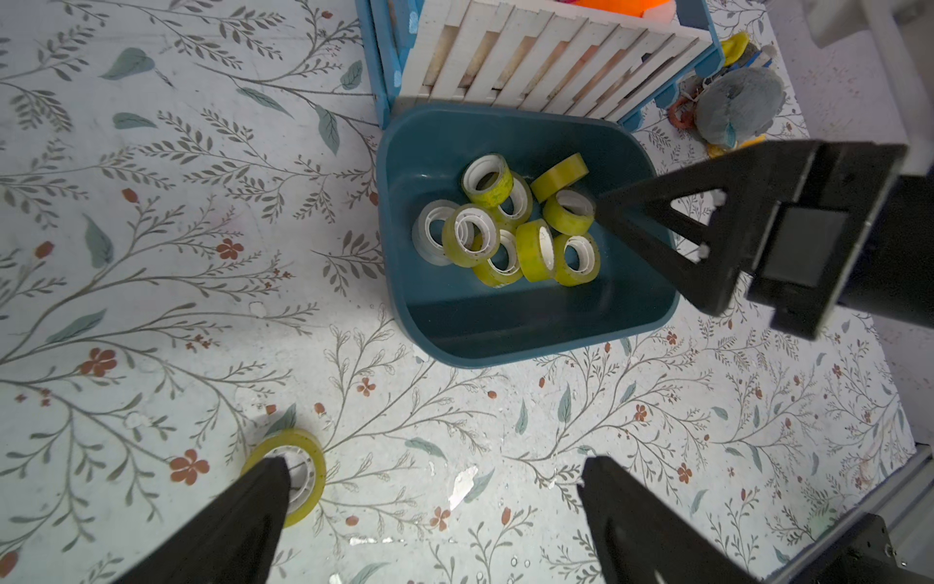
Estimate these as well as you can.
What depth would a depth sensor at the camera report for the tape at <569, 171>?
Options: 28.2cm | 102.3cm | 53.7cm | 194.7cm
28.2cm

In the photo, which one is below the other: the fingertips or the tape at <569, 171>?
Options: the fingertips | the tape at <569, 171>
the fingertips

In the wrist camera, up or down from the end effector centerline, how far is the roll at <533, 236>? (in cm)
0.4cm up

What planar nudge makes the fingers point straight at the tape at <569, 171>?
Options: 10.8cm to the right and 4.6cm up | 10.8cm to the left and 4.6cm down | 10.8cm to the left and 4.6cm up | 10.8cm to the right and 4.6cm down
10.8cm to the right and 4.6cm up

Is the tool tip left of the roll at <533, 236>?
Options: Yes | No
Yes

